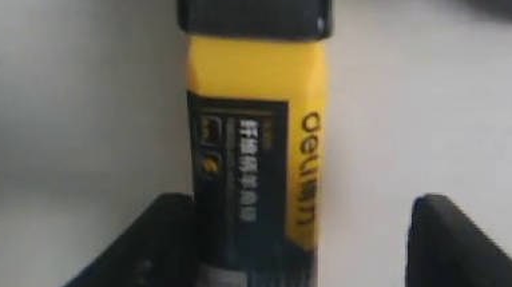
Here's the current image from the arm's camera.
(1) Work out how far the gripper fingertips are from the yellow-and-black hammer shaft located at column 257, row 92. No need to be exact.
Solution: 3 cm
